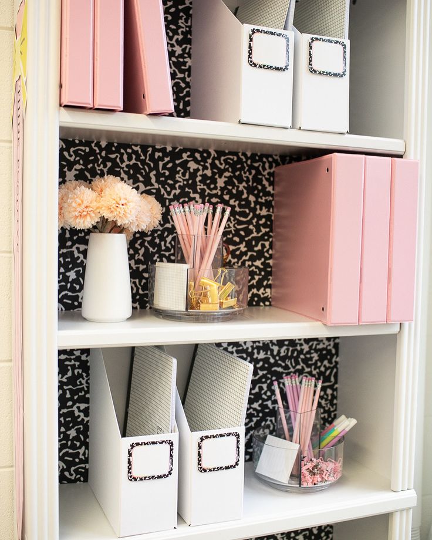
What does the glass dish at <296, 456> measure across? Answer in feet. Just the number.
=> 0.6
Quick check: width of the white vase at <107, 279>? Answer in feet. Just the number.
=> 0.3
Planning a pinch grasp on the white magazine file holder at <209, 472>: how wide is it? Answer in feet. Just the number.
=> 0.4
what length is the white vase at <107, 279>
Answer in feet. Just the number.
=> 0.5
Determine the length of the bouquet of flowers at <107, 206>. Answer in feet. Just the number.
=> 0.6
